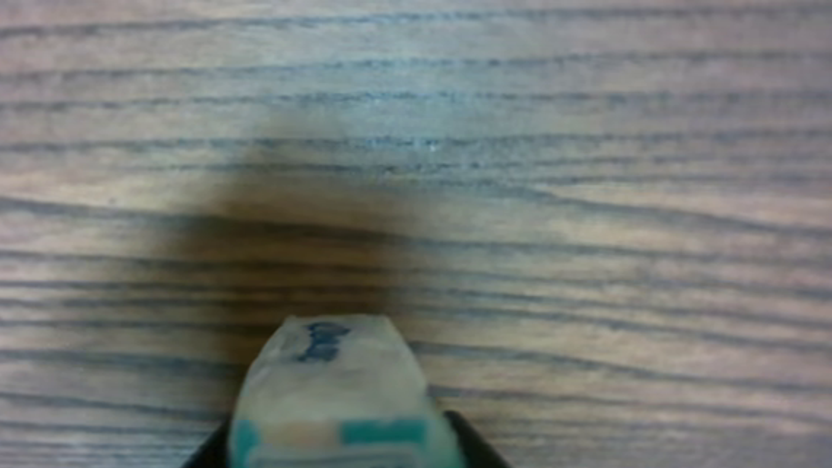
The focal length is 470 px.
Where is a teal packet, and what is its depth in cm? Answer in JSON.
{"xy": [344, 451], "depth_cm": 6.2}
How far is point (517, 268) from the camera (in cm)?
10.2
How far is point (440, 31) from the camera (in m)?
0.097
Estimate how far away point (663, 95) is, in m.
0.101
